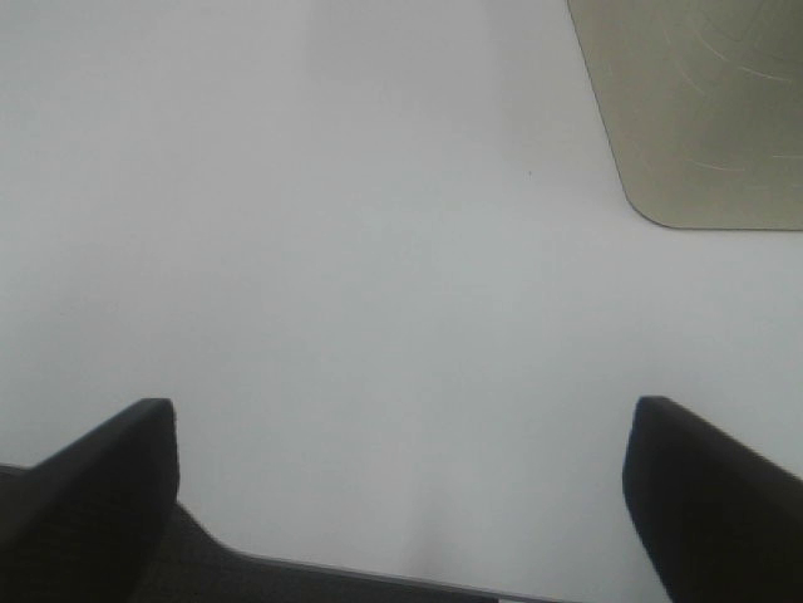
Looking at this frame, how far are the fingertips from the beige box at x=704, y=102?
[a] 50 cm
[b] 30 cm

b

